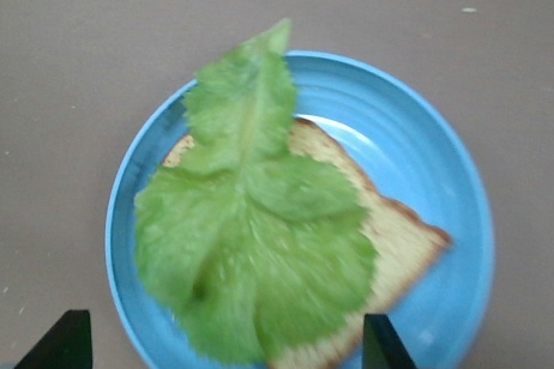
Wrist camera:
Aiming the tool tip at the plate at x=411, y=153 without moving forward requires 9 centimetres right and 5 centimetres up.
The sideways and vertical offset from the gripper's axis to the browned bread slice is 9 centimetres right and 1 centimetre up.
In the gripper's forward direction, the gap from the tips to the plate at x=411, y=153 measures 9 centimetres.
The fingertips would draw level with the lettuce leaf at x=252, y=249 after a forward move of 7 centimetres.
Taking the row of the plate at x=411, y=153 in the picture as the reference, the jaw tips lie below it.
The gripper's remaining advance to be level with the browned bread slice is 7 centimetres.
